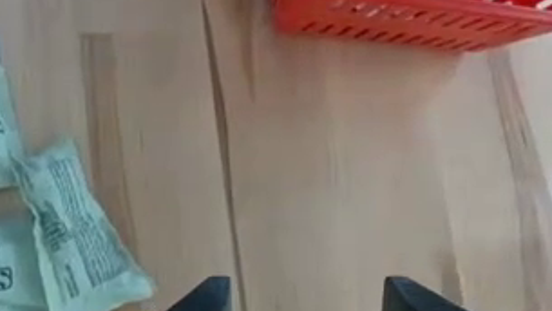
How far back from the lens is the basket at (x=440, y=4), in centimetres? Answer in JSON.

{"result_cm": 18.3}

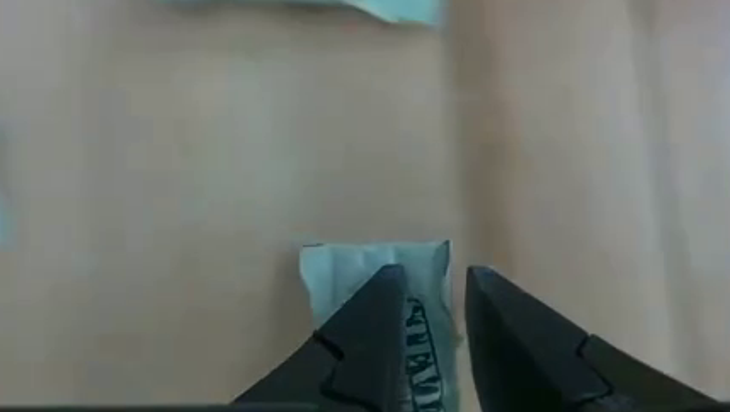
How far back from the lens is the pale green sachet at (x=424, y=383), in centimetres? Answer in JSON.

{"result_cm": 10.7}

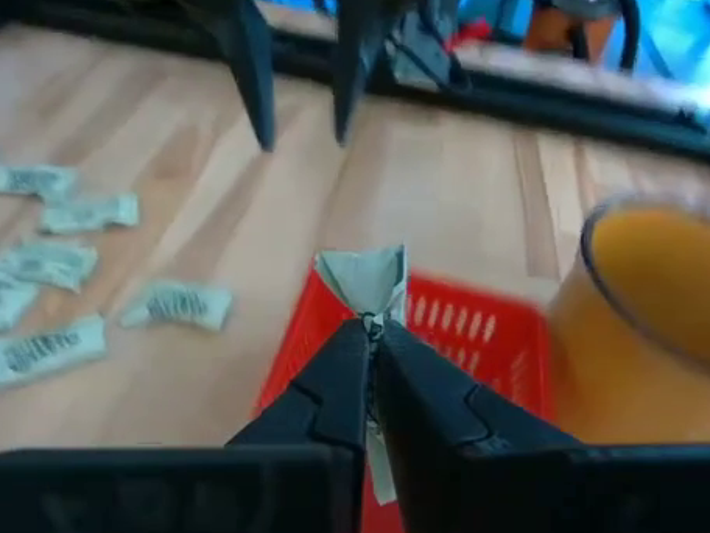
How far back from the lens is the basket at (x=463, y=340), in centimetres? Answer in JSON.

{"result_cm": 26.2}

